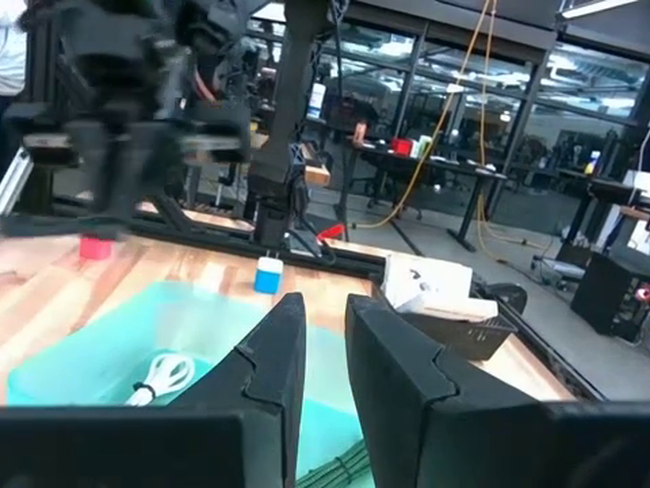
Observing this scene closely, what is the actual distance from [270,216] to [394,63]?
413.8cm

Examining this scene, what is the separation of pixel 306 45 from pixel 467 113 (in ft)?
14.146

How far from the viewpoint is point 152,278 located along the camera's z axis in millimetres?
541

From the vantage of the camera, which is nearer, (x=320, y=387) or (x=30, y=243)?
(x=320, y=387)

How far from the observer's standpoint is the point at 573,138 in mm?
4704

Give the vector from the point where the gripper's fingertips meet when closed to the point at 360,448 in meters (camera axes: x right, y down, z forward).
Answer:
(0.025, 0.138, 0.232)

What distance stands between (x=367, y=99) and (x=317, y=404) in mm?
4311

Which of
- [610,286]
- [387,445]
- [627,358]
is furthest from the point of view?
[610,286]

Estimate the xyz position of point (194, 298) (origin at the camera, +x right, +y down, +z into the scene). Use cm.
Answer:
(-11.9, 5.0, 39.5)

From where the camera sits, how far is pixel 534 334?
0.640 meters

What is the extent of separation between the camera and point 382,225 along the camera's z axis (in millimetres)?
4238

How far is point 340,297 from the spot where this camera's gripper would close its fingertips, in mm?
518

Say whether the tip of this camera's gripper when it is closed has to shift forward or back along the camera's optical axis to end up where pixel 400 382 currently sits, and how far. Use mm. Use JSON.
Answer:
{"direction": "back", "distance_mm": 38}

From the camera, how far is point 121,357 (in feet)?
1.170

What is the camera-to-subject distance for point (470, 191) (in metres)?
4.623

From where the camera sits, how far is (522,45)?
4.488m

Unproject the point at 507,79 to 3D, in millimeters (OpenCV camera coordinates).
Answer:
(1799, -1634, 4508)

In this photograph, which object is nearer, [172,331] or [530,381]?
[172,331]

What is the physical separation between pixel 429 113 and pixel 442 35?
0.727 metres

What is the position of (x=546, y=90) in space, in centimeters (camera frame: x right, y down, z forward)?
(225.6, -157.3, 467.2)

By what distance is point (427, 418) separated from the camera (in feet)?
0.208

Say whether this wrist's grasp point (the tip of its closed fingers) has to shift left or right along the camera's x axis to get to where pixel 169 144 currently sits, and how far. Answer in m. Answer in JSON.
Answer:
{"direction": "left", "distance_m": 0.118}

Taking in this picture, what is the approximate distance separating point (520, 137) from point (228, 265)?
465.7 cm

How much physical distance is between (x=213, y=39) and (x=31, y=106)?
0.171 m

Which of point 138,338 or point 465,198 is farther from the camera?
point 465,198

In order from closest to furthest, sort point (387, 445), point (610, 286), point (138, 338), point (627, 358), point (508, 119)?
point (387, 445), point (138, 338), point (627, 358), point (610, 286), point (508, 119)

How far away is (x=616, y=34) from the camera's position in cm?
463.4
